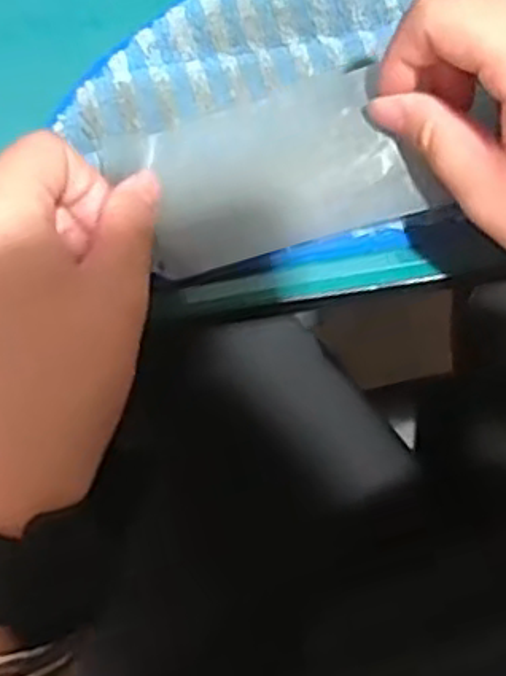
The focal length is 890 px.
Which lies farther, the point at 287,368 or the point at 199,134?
the point at 287,368

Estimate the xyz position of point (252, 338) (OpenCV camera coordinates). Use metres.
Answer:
(0.000, 0.000, 0.514)

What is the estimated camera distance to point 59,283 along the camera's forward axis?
0.254 meters

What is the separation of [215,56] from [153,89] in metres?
0.027

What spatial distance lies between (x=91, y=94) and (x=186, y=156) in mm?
55

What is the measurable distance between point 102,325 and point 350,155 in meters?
0.102

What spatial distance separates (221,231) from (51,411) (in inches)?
3.55

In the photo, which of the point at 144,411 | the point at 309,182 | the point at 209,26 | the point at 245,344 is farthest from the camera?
the point at 245,344

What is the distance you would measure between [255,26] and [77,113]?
0.247 feet

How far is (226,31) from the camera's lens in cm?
33.3

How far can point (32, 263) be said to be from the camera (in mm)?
250

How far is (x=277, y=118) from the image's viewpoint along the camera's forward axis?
11.79 inches

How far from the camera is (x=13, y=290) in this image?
24.6 cm

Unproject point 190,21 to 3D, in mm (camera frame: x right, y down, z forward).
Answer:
(-24, -122, 336)

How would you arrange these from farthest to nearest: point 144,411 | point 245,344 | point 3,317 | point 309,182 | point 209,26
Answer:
point 245,344 > point 144,411 > point 209,26 > point 309,182 > point 3,317

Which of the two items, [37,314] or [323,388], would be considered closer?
[37,314]

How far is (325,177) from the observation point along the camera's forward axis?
29.8 centimetres

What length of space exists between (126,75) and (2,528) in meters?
0.176

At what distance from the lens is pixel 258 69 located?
12.95 inches

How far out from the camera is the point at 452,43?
0.795ft

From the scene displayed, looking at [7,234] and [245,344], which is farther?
[245,344]

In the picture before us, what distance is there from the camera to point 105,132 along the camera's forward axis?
32.4cm

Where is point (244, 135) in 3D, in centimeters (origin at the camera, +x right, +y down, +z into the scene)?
(-0.3, -6.9, 30.1)
